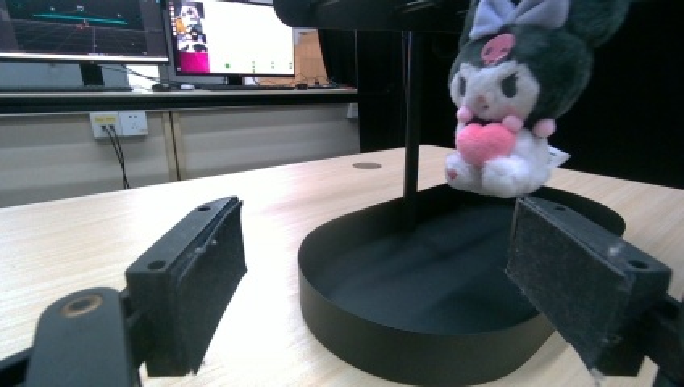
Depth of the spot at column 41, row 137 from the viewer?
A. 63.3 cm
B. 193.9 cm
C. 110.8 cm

C

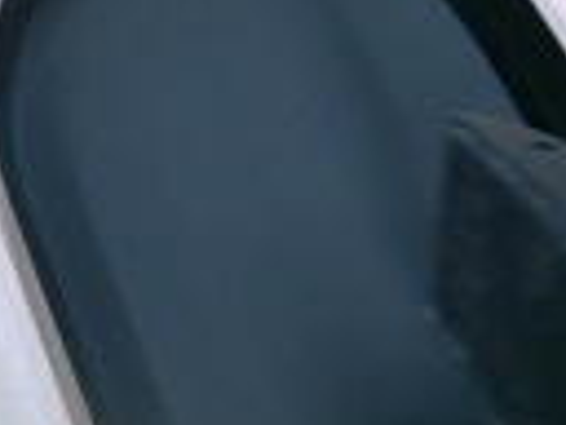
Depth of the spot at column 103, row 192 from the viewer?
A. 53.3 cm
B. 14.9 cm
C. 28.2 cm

C

